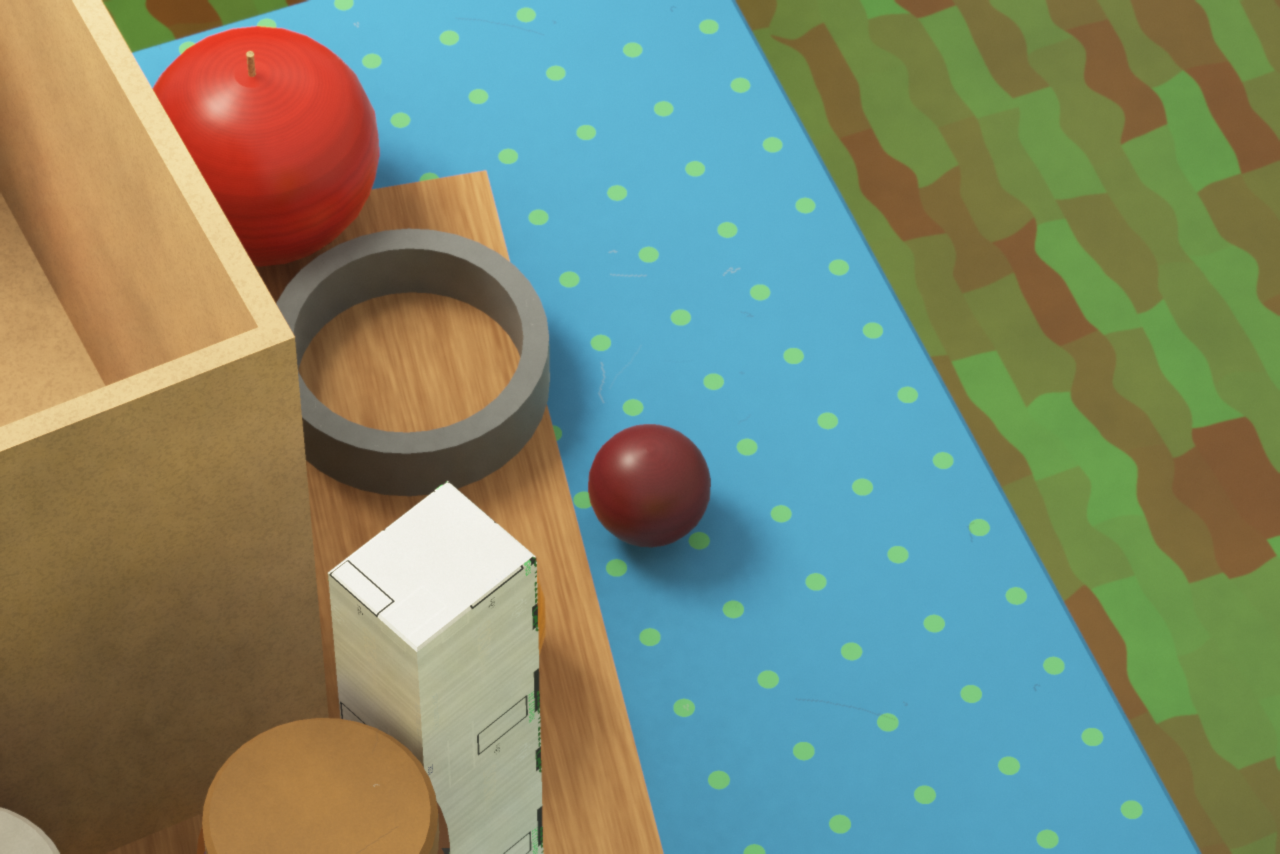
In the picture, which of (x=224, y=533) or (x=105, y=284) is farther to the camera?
(x=105, y=284)

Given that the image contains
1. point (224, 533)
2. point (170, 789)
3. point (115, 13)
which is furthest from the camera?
point (115, 13)

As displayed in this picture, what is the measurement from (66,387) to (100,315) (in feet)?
0.158

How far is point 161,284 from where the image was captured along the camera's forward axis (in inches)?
56.39

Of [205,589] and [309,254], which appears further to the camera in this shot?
[309,254]

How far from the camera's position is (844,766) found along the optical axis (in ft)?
4.929

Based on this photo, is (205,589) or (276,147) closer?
(205,589)

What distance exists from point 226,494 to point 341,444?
18.2 centimetres

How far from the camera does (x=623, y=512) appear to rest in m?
1.526

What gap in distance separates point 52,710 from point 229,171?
23.1 cm

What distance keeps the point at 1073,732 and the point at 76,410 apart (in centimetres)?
36.8

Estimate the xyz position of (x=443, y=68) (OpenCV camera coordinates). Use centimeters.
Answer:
(-6.9, -12.6, 167.1)

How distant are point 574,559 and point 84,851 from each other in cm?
18.9

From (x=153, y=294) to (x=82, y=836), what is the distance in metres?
0.169

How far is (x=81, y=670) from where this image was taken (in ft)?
4.593

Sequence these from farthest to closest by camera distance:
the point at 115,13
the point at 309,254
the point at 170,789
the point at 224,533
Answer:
the point at 115,13 > the point at 309,254 > the point at 170,789 > the point at 224,533

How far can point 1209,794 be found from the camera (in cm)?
226.7

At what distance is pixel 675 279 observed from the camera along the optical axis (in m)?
1.617

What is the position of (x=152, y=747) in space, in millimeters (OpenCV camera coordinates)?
(-148, 97, 1449)

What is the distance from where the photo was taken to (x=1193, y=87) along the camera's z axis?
2.525m

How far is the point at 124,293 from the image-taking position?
1492 mm

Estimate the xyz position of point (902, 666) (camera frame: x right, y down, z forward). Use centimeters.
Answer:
(8.4, 7.7, 152.5)

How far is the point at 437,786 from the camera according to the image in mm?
1352
